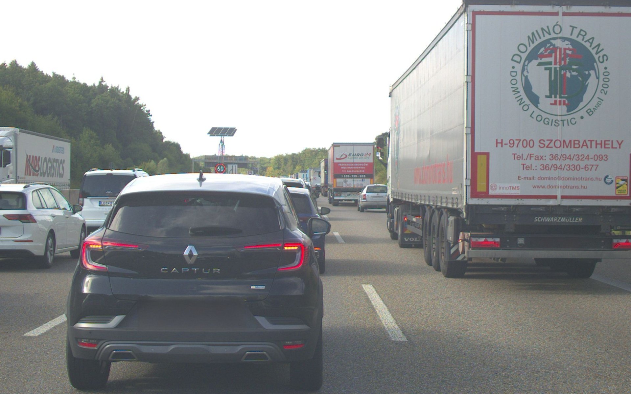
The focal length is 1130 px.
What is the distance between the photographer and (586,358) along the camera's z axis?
32.4 ft

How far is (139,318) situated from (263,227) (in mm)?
1060

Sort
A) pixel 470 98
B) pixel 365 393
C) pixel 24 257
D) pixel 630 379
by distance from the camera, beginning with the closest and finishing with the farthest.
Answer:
pixel 365 393 < pixel 630 379 < pixel 470 98 < pixel 24 257

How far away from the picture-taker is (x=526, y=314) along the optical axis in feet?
43.2

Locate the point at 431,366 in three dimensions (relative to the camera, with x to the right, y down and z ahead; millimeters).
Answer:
(974, 1424, 9292)

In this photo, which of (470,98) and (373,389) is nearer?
(373,389)

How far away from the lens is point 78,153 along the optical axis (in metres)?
71.0

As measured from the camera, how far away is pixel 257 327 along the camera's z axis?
7.23m

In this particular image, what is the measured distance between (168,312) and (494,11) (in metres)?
8.89

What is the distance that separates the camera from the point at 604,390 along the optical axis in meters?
8.39

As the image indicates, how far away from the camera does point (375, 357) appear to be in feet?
32.0

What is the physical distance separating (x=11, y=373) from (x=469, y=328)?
502 cm

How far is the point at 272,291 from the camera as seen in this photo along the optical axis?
7340 millimetres

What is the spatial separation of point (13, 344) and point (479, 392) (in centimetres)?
451

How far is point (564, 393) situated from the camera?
27.0ft

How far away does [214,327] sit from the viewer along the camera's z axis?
7338mm

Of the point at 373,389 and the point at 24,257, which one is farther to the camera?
the point at 24,257

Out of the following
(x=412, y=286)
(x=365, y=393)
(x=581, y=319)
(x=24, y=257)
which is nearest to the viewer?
(x=365, y=393)

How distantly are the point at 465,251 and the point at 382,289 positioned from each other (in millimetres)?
1979

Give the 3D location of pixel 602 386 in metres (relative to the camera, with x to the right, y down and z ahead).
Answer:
(2.19, 1.45, 8.52)

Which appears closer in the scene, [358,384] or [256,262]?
[256,262]

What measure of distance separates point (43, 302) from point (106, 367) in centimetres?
692

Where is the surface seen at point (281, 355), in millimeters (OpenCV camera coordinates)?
(-206, 1040, 7264)
